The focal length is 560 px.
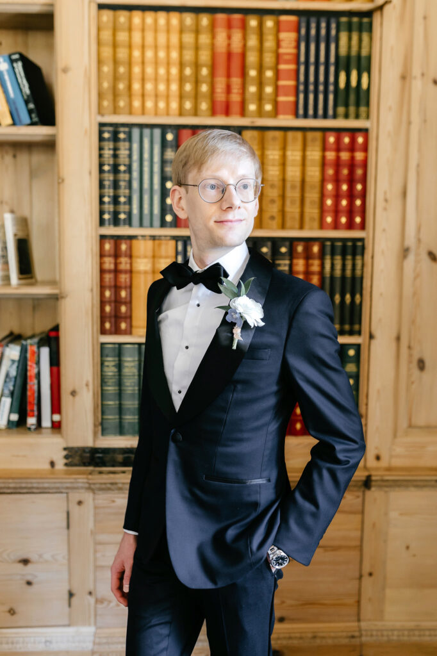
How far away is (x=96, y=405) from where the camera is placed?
6.59ft

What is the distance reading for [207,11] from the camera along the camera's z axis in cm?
191

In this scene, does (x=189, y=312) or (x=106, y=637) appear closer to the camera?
(x=189, y=312)

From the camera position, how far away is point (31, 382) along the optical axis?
2.02 meters

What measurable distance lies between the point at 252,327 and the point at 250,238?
34.8 inches

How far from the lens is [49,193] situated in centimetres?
218

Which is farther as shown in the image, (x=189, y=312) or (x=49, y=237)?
(x=49, y=237)

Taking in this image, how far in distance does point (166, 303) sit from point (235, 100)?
35.7 inches

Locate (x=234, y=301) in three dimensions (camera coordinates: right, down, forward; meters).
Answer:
(0.03, -0.05, 1.11)

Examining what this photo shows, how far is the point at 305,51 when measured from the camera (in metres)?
1.90

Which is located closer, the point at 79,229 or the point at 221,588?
the point at 221,588

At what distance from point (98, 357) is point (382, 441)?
3.50 ft

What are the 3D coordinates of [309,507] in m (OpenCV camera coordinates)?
(0.19, 0.37, 1.15)

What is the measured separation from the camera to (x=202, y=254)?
1.26 m

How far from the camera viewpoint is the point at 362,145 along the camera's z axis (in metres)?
1.95

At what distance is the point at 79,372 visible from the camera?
197 cm

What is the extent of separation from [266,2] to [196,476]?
5.17 ft

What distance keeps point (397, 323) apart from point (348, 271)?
10.1 inches

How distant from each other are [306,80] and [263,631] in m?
1.66

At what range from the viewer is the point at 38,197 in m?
2.18

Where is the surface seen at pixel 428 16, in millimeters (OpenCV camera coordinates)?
(707, -1047, 1886)
